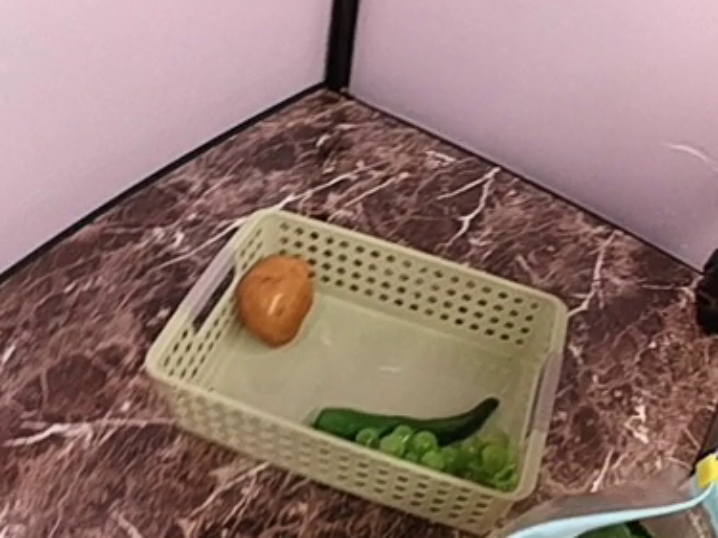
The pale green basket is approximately 29.7 cm in width.
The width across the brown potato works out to 6.6 cm.
